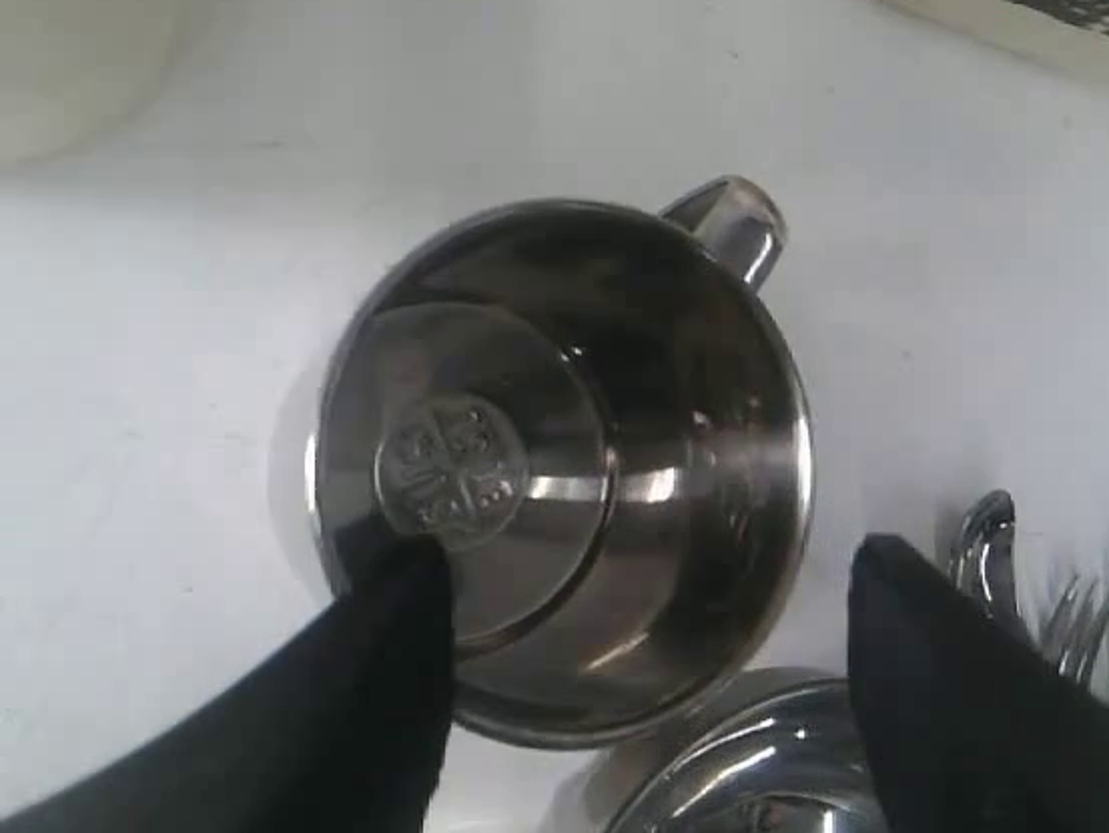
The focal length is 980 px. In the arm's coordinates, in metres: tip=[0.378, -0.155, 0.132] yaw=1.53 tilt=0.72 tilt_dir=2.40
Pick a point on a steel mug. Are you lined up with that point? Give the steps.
Steel mug: at (570, 460)
Spot straight below the gripper: (385, 561)
Gap right in the image ≈ 0.037 m
Gap up in the image ≈ 0.023 m
Image right, in the arm's axes = (cos(yaw), sin(yaw)) = (cos(1.53), sin(1.53)) = (0.041, 0.999)
Image up, in the arm's axes = (-sin(yaw), cos(yaw)) = (-0.999, 0.041)
Move = gap right × image right + gap up × image up = 0.037 × (0.041, 0.999) + 0.023 × (-0.999, 0.041) = (-0.021, 0.038) m
New position = tip + move = (0.378, -0.155) + (-0.021, 0.038) = (0.357, -0.117) m
Length of the move = √((-0.021)² + 0.038²) = 0.043 m
Lined up (within 0.02 m)? 0.043 ≥ 0.02, so no
